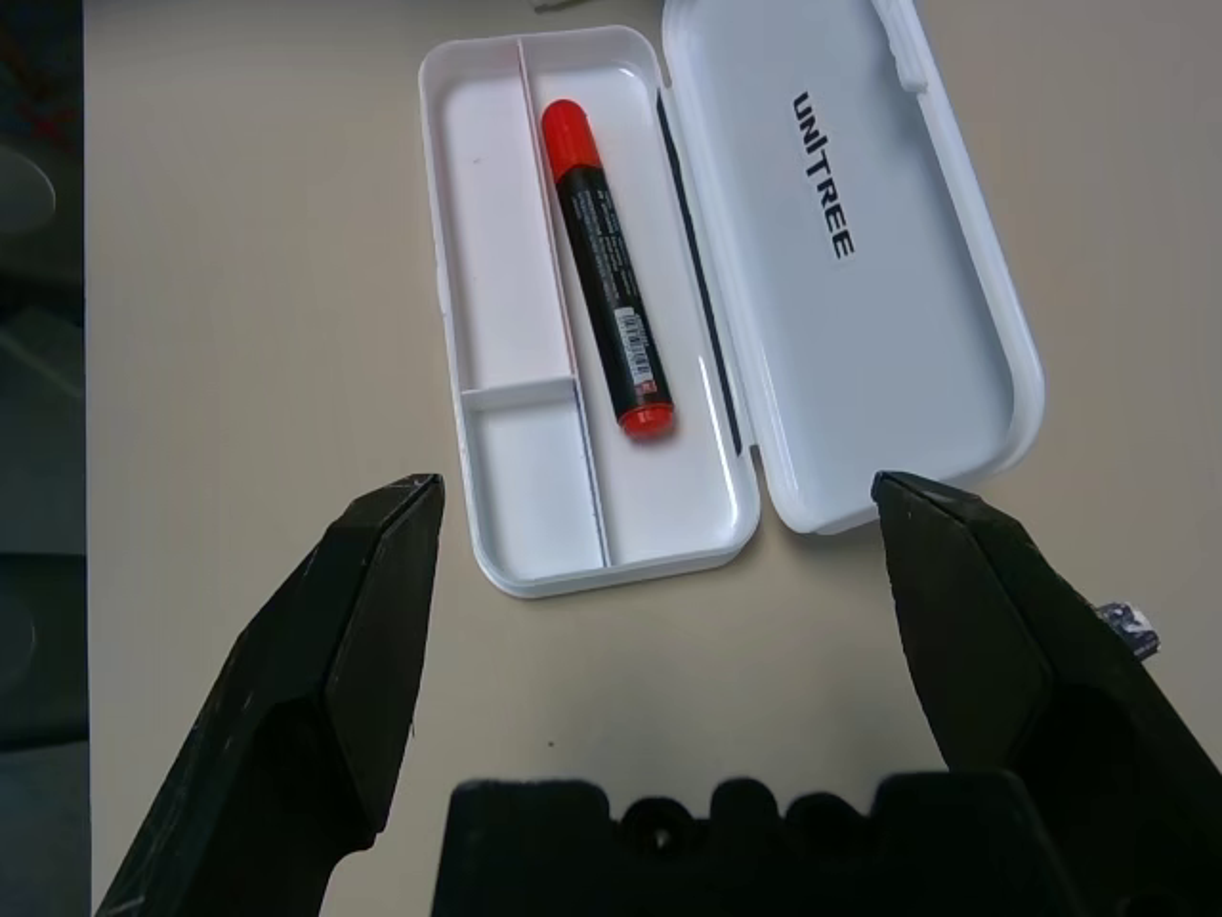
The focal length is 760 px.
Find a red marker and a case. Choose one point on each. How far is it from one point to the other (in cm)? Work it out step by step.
Red marker: at (634, 373), depth ≈ 22.7 cm
Case: at (842, 335), depth ≈ 19.6 cm
Offset in the image plane ≈ 5.3 cm
Depth offset = 22.7 − 19.6 = 3.1 cm
Total distance = √(offset in the image plane² + depth offset²) = √(5.3² + 3.1²) = 6.1 cm
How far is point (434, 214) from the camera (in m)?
0.250
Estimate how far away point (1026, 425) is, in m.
0.141
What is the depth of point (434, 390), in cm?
24.3
